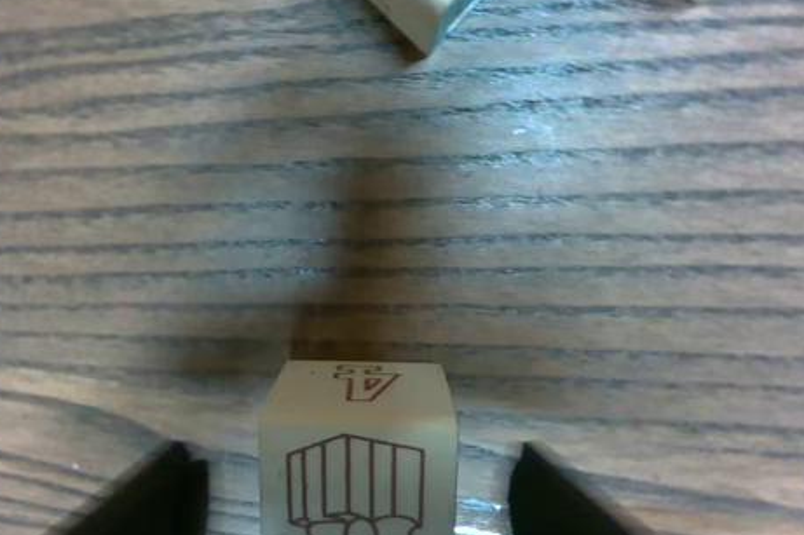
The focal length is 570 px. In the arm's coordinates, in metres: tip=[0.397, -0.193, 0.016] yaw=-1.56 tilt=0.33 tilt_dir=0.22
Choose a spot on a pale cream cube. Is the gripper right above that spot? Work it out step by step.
Pale cream cube: pixel (354, 501)
Where the gripper would land: (332, 475)
Error right in the picture ≈ 0.004 m
Error up in the picture ≈ 0.001 m
Picture right, in the arm's axes = (cos(yaw), sin(yaw)) = (cos(-1.56), sin(-1.56)) = (0.011, -1.000)
Picture up, in the arm's axes = (-sin(yaw), cos(yaw)) = (1.000, 0.011)
Move = error right × picture right + error up × picture up = 0.004 × (0.011, -1.000) + 0.001 × (1.000, 0.011) = (0.001, -0.004) m
Target = tip + move = (0.397, -0.193) + (0.001, -0.004) = (0.398, -0.197) m
Distance to move = √(0.001² + (-0.004)²) = 0.004 m
Lined up (within 0.02 m)? 0.004 < 0.02, so yes
